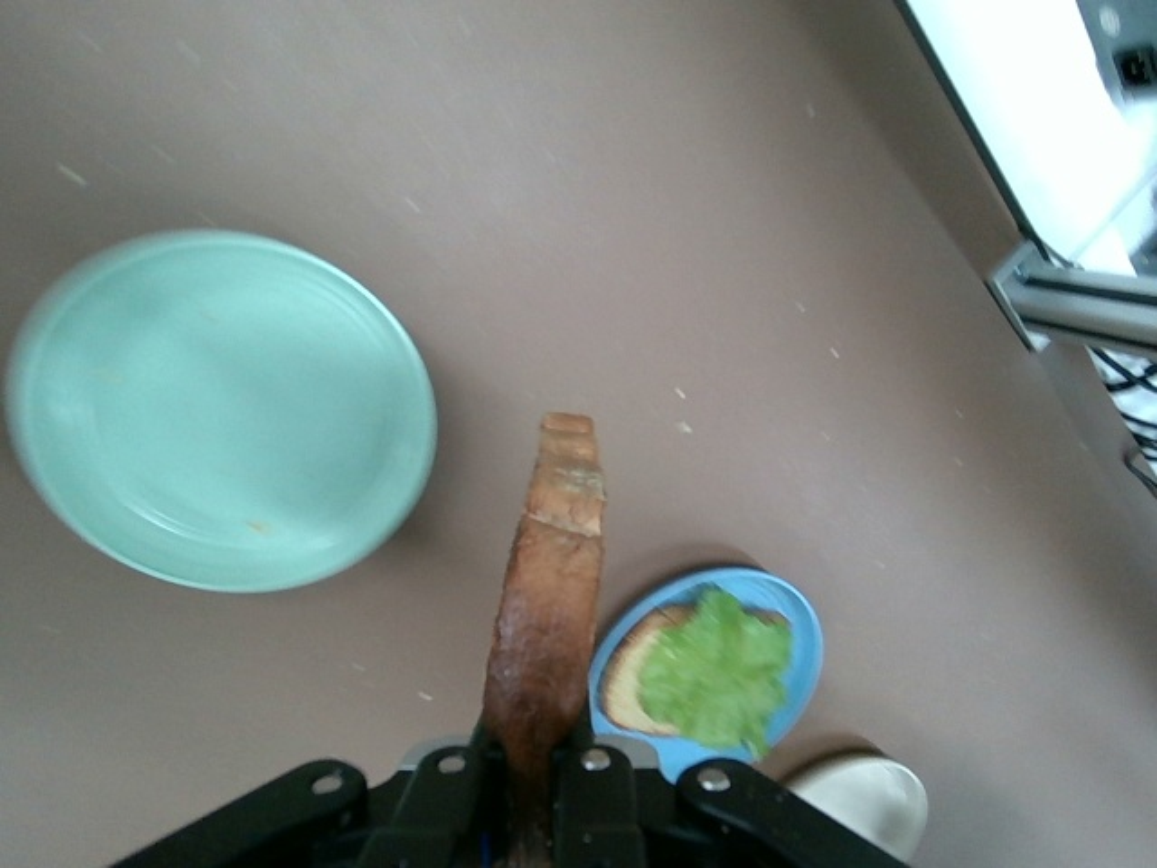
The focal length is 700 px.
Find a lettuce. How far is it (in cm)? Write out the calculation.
Position in the image: (709, 679)
Opposite edges: (689, 736), (751, 613)
Span in the image = √((751 − 689)² + (736 − 613)²) = 138 px
Physical span ≈ 10.4 cm
Depth = focal length × physical span / span in the image = 700 × 10.4 / 138 = 52.8 cm
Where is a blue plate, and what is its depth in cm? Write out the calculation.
Position in the image: (223, 405)
Opposite edges: (221, 232), (221, 590)
Span in the image = 590 − 232 = 358 px
Physical span ≈ 20.3 cm
Depth = focal length × physical span / span in the image = 700 × 20.3 / 358 = 39.7 cm
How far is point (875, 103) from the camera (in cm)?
43.8
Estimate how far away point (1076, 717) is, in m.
0.750
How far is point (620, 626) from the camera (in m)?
0.496
